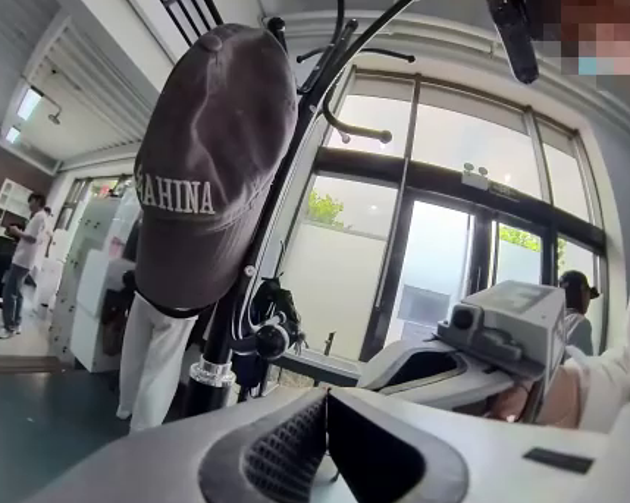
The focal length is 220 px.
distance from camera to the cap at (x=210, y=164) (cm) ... 15
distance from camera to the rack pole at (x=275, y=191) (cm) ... 25
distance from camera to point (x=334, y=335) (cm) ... 157
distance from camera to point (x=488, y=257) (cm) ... 167
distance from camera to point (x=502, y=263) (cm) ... 165
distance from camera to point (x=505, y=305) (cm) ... 14
